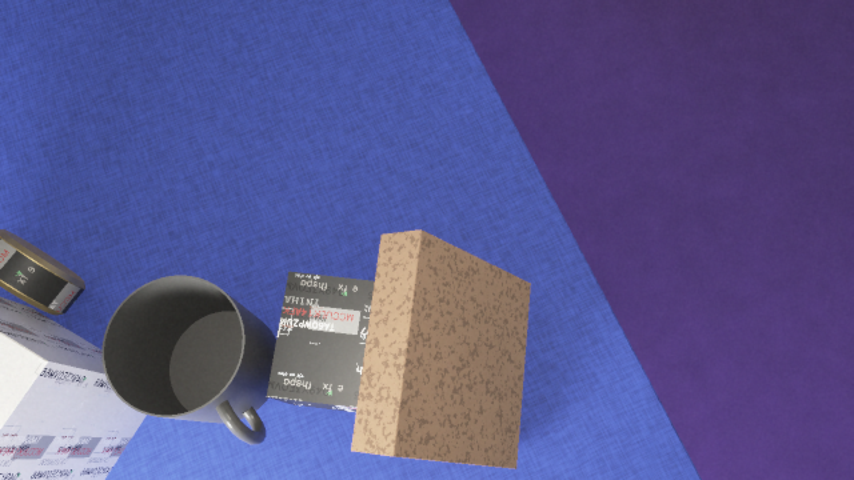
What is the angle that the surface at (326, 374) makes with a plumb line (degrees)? 90°
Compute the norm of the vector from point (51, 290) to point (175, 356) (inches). 4.5 inches
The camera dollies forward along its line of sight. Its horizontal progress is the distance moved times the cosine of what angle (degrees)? 73°
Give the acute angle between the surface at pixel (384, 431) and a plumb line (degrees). 52°
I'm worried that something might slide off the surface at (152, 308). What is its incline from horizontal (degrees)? 90°
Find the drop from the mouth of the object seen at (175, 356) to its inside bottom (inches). 5.0 inches
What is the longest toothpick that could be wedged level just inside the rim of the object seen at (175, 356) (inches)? 3.8 inches
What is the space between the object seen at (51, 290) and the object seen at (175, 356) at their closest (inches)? 3.3 inches
